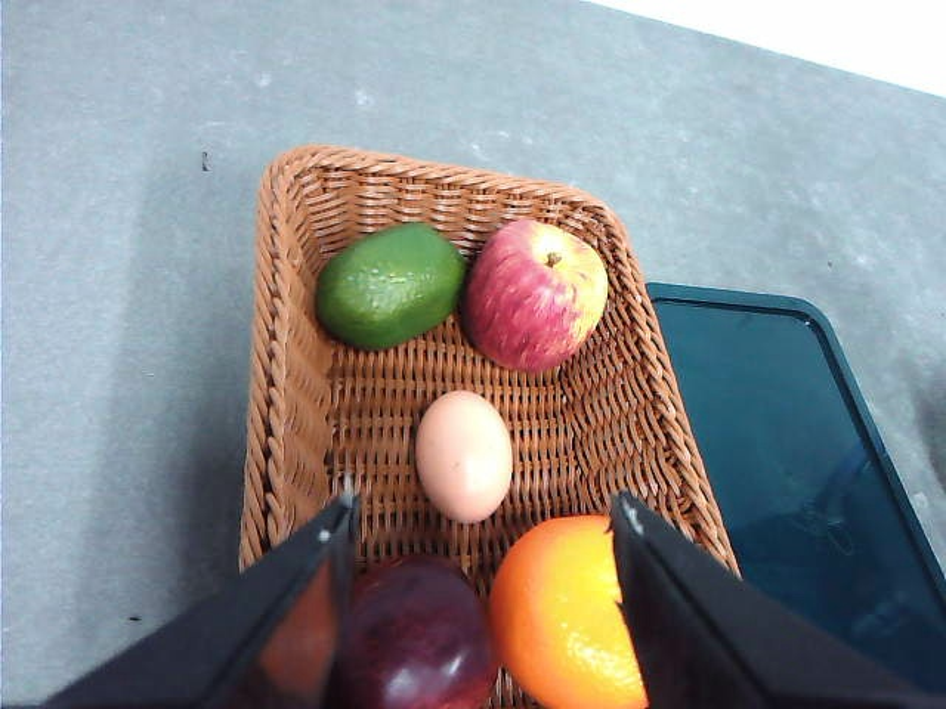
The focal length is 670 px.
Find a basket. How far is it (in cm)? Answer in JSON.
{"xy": [599, 427], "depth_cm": 34.9}
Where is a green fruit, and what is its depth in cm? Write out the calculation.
Pixel: (392, 287)
Opposite edges: (320, 321), (458, 252)
Apparent size = sqrt((458 - 320)**2 + (321 - 252)**2) = 154 px
Real size ~ 7.5 cm
Depth = focal length * real size / apparent size = 670 * 7.5 / 154 = 32.6 cm
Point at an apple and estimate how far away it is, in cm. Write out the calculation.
Pixel: (537, 288)
Opposite edges: (500, 364), (566, 232)
Apparent size = sqrt((566 - 500)**2 + (364 - 232)**2) = 148 px
Real size ~ 7.6 cm
Depth = focal length * real size / apparent size = 670 * 7.6 / 148 = 34.4 cm
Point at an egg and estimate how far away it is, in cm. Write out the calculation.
Pixel: (464, 446)
Opposite edges: (464, 392), (464, 522)
Apparent size = 522 - 392 = 130 px
Real size ~ 5.8 cm
Depth = focal length * real size / apparent size = 670 * 5.8 / 130 = 29.9 cm
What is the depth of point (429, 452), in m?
0.296
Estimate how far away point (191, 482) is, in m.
0.295
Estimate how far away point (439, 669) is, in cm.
22.3
